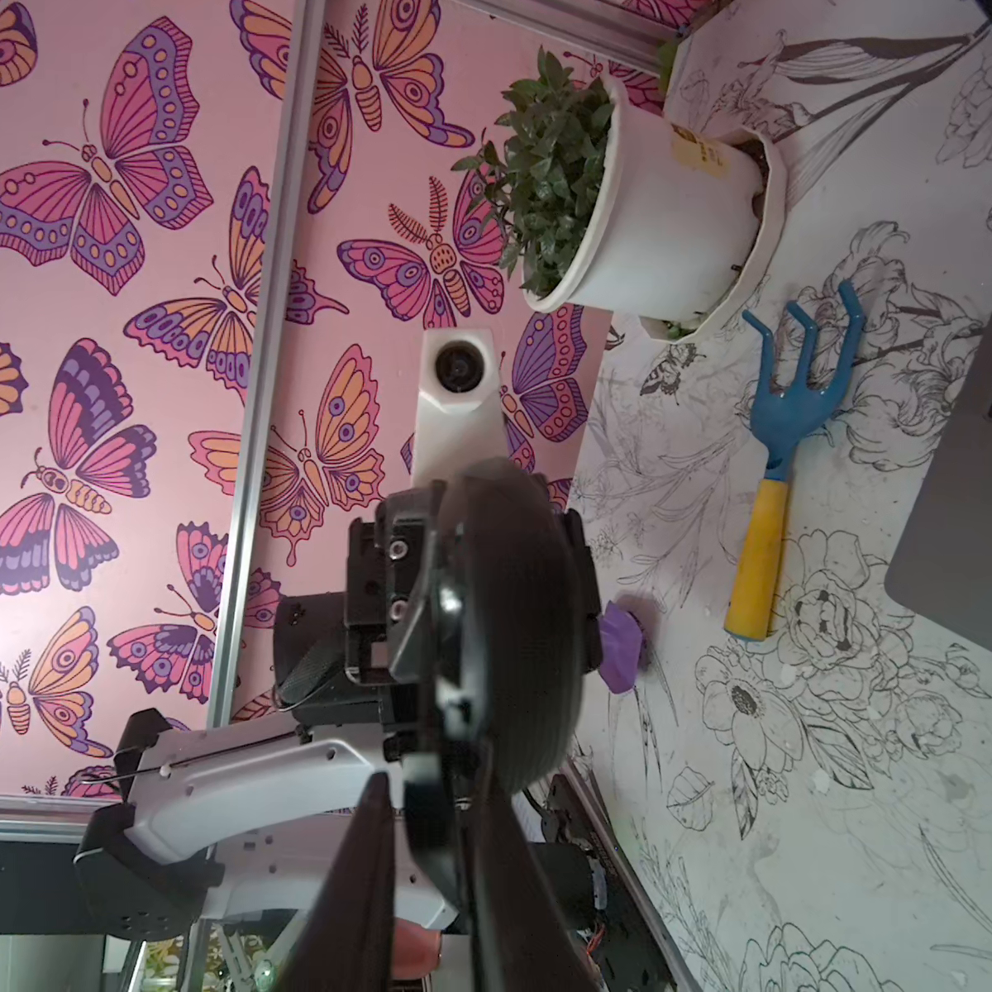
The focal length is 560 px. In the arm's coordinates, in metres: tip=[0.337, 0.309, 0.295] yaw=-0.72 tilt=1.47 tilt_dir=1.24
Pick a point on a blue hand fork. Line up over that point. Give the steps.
Blue hand fork: pixel (791, 415)
Going straight down, the gripper lands at: (434, 804)
Error right in the picture ≈ -0.080 m (measured in the arm's xy plane; from this camera angle, the point appears right of the landing spot)
Error up in the picture ≈ 0.256 m
Picture right, in the arm's axes = (cos(yaw), sin(yaw)) = (cos(-0.72), sin(-0.72)) = (0.752, -0.659)
Picture up, in the arm's axes = (-sin(yaw), cos(yaw)) = (0.659, 0.752)
Move = error right × picture right + error up × picture up = -0.080 × (0.752, -0.659) + 0.256 × (0.659, 0.752) = (0.109, 0.245) m
Target = tip + move = (0.337, 0.309) + (0.109, 0.245) = (0.446, 0.554) m
Distance to move = √(0.109² + 0.245²) = 0.268 m
Lined up before moving (within 0.02 m)? 0.268 ≥ 0.02, so no
